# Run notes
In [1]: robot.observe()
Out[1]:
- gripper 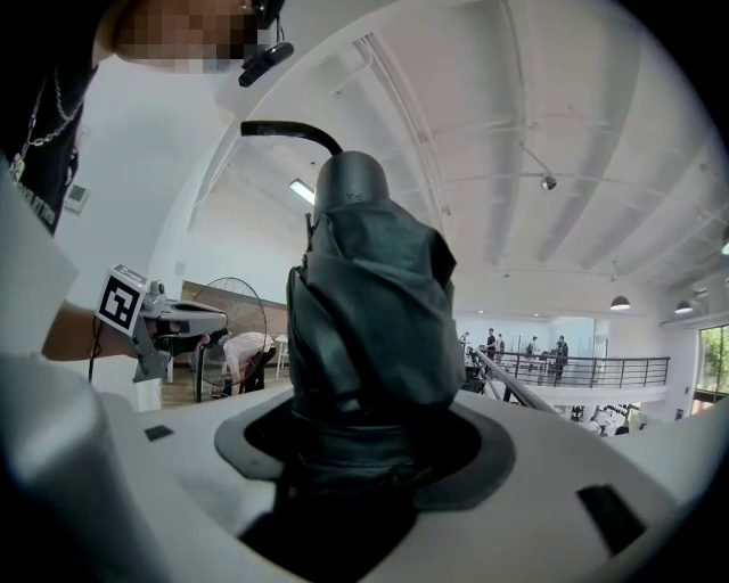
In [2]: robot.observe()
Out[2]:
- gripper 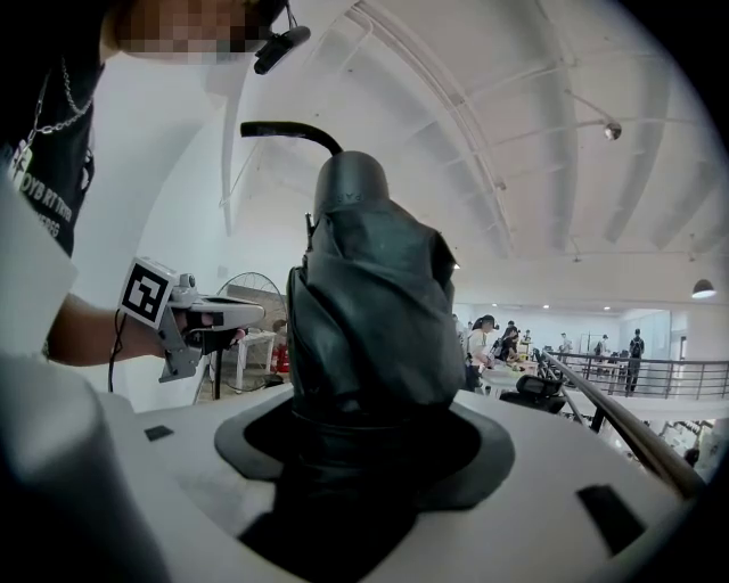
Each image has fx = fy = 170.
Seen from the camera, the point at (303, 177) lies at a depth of 2.2 m.
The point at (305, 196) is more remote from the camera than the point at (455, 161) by 1.2 m.
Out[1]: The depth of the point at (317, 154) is 1.8 m.
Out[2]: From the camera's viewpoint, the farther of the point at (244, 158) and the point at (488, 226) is the point at (488, 226).
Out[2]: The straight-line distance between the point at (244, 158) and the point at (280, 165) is 1.0 m.
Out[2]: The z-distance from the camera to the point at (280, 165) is 2.0 m.
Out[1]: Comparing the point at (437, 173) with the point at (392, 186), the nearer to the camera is the point at (437, 173).
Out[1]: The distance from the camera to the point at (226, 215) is 2.1 m.
